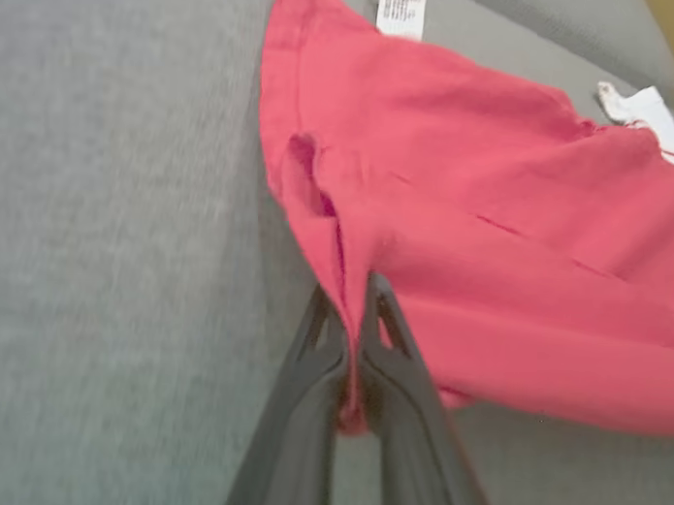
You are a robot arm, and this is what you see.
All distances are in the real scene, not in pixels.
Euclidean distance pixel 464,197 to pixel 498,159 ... 41 millimeters
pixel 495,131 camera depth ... 250 millimeters
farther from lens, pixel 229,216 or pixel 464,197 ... Pixel 464,197
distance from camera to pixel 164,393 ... 133 millimeters
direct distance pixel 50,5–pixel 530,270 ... 205 millimeters
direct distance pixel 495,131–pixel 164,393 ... 205 millimeters
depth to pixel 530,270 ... 172 millimeters
